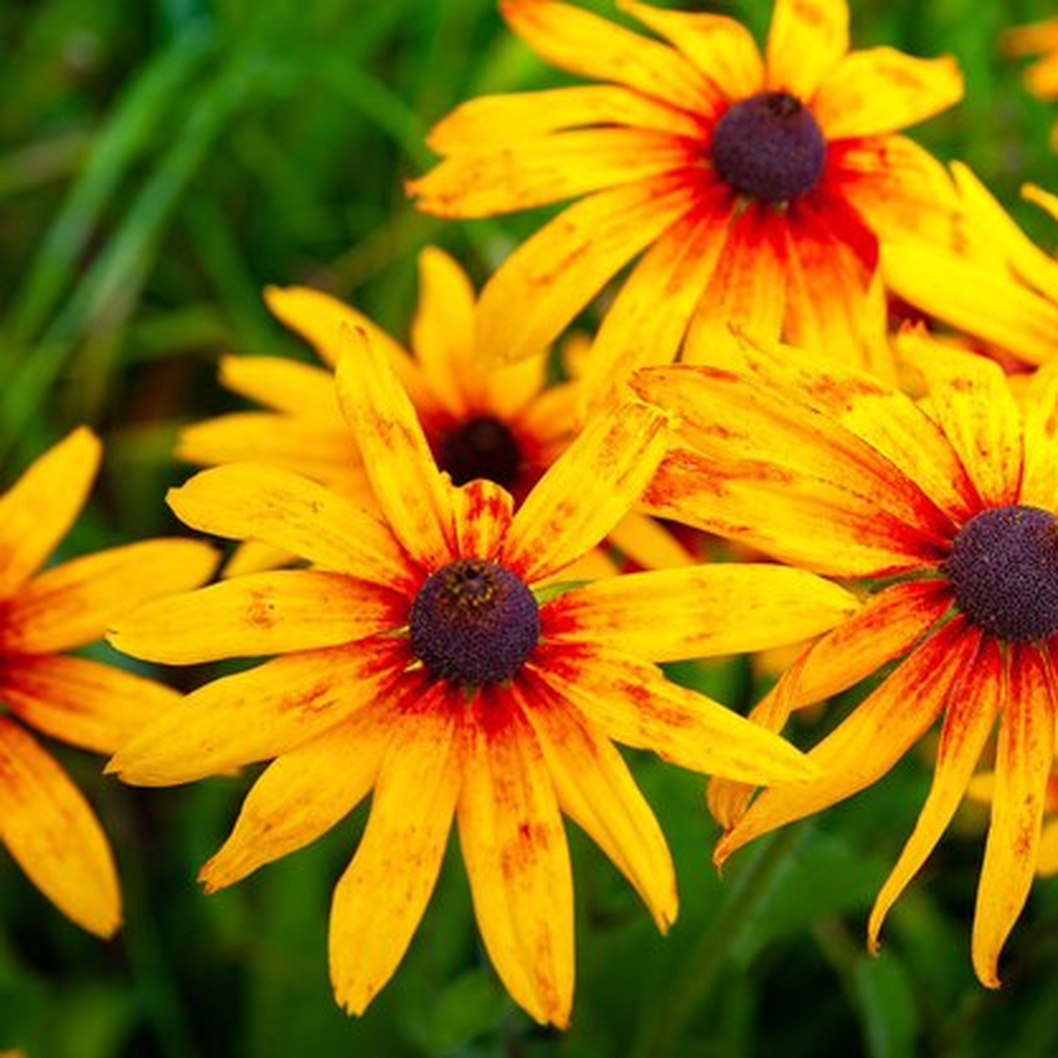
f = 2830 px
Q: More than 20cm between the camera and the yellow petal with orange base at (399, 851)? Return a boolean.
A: true
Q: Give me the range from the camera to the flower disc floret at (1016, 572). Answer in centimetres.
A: Somewhere near 34.7cm.
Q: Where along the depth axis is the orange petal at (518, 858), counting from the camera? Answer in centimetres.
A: It's 33.9cm away.
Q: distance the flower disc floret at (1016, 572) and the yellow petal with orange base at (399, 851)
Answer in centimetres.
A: approx 8.2cm
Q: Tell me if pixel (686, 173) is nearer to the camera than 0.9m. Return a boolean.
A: true
